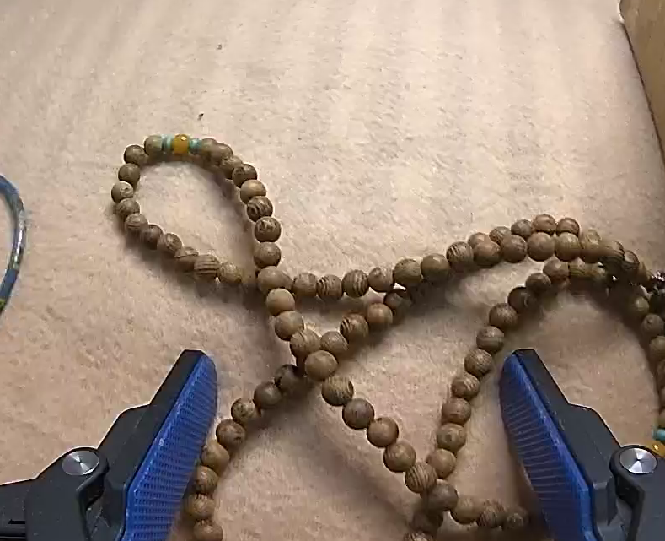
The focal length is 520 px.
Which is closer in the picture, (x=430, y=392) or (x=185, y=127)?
(x=430, y=392)

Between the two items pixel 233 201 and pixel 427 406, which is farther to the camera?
pixel 233 201

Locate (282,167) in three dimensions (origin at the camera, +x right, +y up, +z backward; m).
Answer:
(-0.014, 0.029, -0.145)

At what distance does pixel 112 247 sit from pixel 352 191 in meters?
0.069

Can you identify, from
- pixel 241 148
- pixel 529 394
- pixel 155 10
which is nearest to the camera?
pixel 529 394

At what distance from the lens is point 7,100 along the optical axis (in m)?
0.165

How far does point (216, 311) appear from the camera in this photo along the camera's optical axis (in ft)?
0.419

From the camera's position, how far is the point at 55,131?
15.6 cm

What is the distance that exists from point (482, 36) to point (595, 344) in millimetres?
113

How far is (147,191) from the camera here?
14.4cm

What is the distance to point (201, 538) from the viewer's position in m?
0.103

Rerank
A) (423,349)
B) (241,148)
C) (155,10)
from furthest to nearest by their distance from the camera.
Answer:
(155,10) → (241,148) → (423,349)

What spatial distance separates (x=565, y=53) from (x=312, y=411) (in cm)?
14.8

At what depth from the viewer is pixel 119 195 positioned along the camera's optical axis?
0.461ft

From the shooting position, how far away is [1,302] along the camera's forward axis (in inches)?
5.11

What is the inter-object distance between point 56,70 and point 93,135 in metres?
0.045

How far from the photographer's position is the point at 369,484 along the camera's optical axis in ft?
0.359

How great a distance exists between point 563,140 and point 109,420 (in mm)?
150

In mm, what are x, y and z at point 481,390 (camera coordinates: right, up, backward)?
(35, -29, -116)

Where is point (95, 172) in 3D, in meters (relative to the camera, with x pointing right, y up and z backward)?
(-0.074, 0.029, -0.148)

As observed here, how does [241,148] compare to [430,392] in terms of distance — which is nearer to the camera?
[430,392]

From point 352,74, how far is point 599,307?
103mm

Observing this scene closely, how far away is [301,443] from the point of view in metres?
0.114
